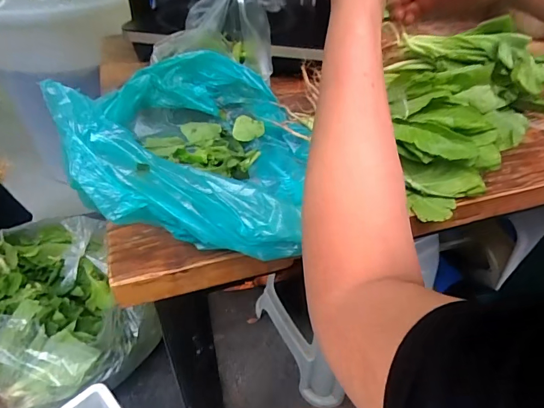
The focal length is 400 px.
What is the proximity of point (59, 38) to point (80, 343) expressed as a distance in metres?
0.956

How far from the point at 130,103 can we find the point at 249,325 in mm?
792

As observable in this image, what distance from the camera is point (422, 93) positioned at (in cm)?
51.1

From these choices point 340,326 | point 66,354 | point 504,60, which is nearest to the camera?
point 340,326

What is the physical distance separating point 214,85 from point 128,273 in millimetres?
296

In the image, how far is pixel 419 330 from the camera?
0.564 ft

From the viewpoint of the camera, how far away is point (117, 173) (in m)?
0.312

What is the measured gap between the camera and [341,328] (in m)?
0.208

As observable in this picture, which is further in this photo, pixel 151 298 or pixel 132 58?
pixel 132 58

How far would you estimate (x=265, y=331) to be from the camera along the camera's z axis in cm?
116.6

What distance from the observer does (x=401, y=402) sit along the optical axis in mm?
157

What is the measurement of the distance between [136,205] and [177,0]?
0.832 m

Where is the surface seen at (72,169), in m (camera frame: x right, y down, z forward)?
(-0.146, -0.025, 0.296)

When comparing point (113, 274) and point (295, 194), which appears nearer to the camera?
point (113, 274)

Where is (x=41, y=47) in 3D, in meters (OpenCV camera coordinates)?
(-0.721, -0.492, 1.267)

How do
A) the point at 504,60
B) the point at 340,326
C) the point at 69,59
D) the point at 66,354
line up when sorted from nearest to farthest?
the point at 340,326
the point at 504,60
the point at 66,354
the point at 69,59

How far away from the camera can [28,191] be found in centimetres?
173.2

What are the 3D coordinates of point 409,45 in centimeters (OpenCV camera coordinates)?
(22.2, -25.6, 65.1)

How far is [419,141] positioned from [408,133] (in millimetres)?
20

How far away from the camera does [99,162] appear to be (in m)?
0.307

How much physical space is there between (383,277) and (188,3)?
94.4cm

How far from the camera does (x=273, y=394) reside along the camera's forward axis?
3.335 feet

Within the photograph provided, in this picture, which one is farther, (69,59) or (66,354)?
(69,59)
